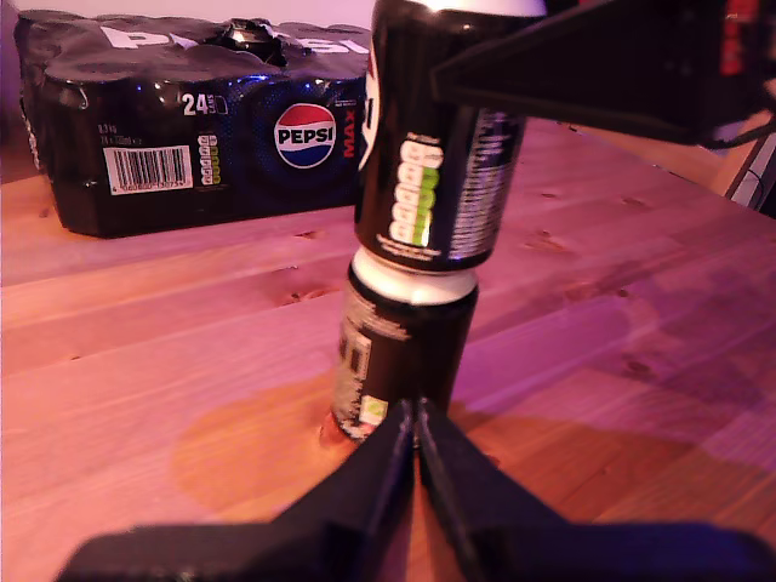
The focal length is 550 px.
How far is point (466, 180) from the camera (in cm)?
20.3
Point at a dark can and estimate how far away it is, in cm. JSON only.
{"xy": [405, 321], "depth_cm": 23.5}
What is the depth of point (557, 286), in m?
0.471
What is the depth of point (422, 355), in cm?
24.6
